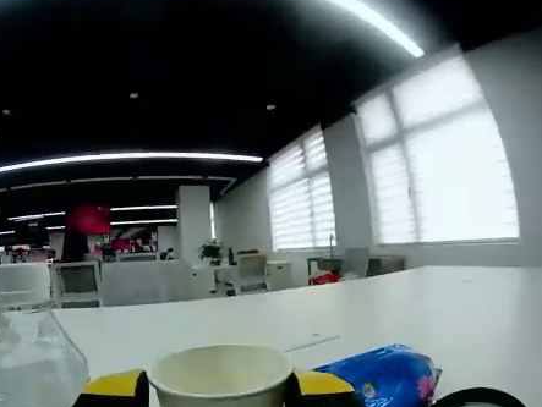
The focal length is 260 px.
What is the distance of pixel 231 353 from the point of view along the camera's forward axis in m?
0.12

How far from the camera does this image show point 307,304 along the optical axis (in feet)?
2.57

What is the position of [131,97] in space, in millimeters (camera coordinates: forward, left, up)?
(2636, 1591, 1382)

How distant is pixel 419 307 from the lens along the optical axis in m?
0.61

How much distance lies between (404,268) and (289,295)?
187.2cm

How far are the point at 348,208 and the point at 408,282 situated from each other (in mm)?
2113

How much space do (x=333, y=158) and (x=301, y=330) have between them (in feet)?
10.11

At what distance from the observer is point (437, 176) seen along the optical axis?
2086mm

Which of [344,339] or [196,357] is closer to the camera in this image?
[196,357]

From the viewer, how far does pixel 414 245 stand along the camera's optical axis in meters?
2.25

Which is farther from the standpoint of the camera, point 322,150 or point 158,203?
point 158,203

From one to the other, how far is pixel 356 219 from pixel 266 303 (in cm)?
237.8

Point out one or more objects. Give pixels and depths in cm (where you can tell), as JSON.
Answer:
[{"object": "white table", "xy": [472, 320]}, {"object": "clear plastic bottle", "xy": [34, 373]}, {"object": "blue packet", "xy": [382, 380], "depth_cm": 17.6}]

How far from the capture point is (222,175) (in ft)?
16.76

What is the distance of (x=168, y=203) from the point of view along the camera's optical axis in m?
5.12

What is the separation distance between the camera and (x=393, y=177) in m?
2.57

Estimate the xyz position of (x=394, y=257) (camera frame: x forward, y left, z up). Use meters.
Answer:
(2.293, -1.227, -0.461)
